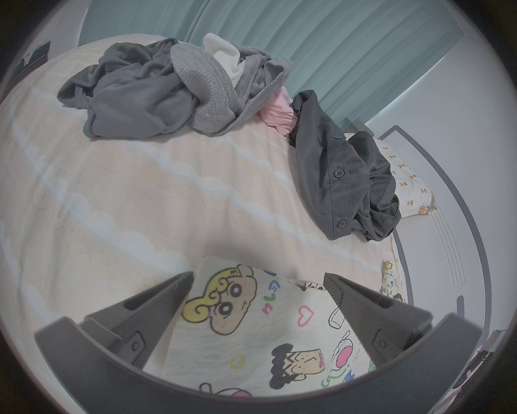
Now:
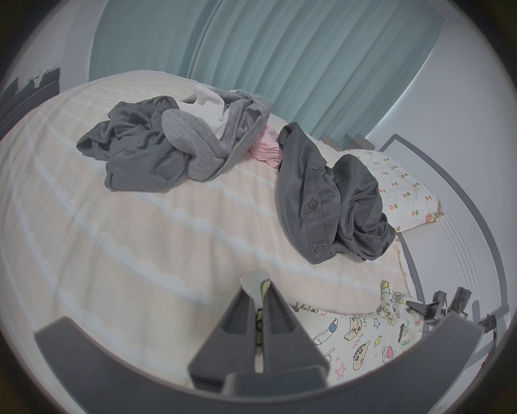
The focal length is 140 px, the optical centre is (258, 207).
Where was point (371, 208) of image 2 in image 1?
[385, 187]
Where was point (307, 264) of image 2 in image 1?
[325, 239]
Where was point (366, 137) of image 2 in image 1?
[365, 123]
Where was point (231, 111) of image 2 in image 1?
[247, 63]
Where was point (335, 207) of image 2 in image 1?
[363, 178]
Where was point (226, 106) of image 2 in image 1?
[241, 59]
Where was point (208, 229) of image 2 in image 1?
[221, 191]
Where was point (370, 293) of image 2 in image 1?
[374, 274]
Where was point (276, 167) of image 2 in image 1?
[287, 135]
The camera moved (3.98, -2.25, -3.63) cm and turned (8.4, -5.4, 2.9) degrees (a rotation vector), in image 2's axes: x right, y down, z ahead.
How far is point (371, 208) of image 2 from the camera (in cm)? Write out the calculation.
Match in image 1: (385, 187)
Lens distortion: too large to triangulate
Depth: about 21.7 cm
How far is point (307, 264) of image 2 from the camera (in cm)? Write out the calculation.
Match in image 1: (325, 239)
Lens distortion: too large to triangulate
Depth: about 20.4 cm
